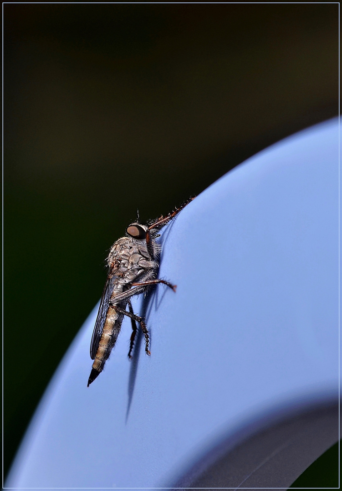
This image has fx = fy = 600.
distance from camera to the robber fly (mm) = 61
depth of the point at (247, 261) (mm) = 39
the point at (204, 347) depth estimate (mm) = 41
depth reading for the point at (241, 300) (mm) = 39
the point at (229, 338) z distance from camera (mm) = 39
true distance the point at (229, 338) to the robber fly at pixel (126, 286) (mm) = 24
